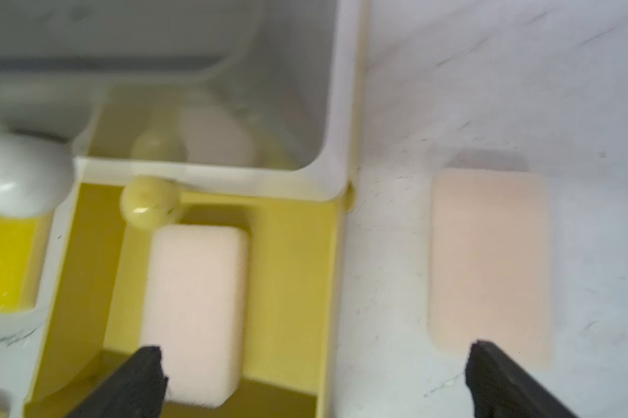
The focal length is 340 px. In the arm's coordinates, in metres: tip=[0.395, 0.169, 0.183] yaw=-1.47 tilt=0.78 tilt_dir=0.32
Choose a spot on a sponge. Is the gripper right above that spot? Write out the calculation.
Sponge: pixel (196, 268)
Going straight down, the gripper lands at: (362, 309)
Error right in the picture: about -0.115 m
Error up in the picture: about 0.027 m
Picture right, in the arm's axes = (cos(yaw), sin(yaw)) = (cos(-1.47), sin(-1.47)) = (0.101, -0.995)
Picture up, in the arm's axes = (-sin(yaw), cos(yaw)) = (0.995, 0.101)
Move = error right * picture right + error up * picture up = -0.115 * (0.101, -0.995) + 0.027 * (0.995, 0.101) = (0.015, 0.117) m
Goal = tip + move = (0.395, 0.169) + (0.015, 0.117) = (0.410, 0.286) m
Distance to move = sqrt(0.015^2 + 0.117^2) = 0.118 m
Lined up (within 0.02 m)? 0.118 >= 0.02, so no
